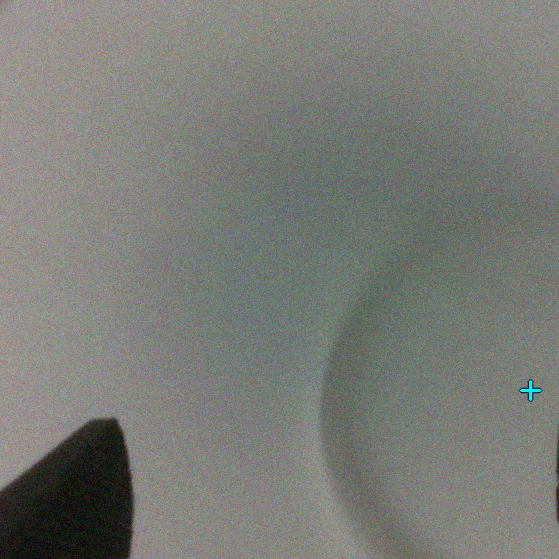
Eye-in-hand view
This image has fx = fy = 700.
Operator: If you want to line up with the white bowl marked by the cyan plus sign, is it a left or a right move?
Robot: Right
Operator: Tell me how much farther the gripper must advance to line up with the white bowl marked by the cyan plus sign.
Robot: 18.7 centimeters
